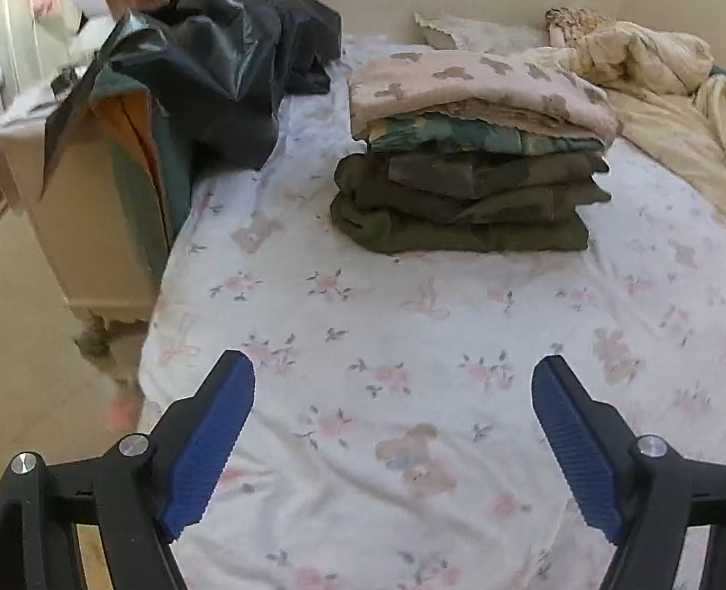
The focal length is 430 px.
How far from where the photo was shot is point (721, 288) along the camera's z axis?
0.47 metres

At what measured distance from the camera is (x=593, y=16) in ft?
3.93

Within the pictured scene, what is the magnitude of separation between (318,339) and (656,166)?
0.83 metres

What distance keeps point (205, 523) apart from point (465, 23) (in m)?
1.63

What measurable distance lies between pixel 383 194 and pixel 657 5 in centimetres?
171.3

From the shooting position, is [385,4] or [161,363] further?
[385,4]

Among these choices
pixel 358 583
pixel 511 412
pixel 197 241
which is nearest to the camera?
pixel 358 583

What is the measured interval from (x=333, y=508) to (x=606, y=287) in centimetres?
40.6

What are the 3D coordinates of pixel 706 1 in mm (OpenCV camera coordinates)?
(1270, -1053, 891)

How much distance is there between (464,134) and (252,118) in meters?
0.26

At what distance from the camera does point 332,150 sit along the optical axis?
66.8 cm

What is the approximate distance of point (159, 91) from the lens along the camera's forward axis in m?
0.37

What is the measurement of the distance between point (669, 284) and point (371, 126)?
0.45 m

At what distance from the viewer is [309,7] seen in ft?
2.91

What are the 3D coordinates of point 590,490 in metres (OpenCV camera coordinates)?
(0.046, 0.042, 0.072)

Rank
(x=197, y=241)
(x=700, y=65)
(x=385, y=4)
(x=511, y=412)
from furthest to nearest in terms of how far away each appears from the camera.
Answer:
(x=385, y=4) > (x=700, y=65) > (x=197, y=241) > (x=511, y=412)

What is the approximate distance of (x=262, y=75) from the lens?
45.8cm

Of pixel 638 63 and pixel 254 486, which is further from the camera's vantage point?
pixel 638 63

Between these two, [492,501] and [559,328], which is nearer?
[492,501]

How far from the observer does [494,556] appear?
256mm

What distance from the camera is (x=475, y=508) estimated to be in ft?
0.94

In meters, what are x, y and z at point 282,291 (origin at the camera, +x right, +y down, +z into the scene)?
(-0.084, -0.003, 0.441)

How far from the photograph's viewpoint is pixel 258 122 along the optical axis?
50.1 centimetres
